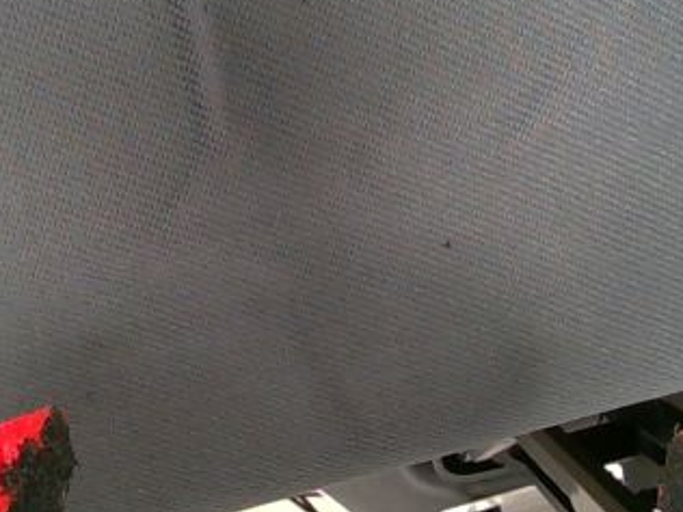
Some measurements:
Looking at the spot at x=199, y=65 and the spot at x=161, y=441, the camera sits closer to the spot at x=199, y=65.
Looking at the spot at x=409, y=510 and the spot at x=165, y=206, the camera sits closer to the spot at x=165, y=206.
Looking at the spot at x=35, y=76 and the spot at x=679, y=119, the camera sits closer to the spot at x=35, y=76.
The estimated depth of the spot at x=485, y=117 from the camera is 0.125m.
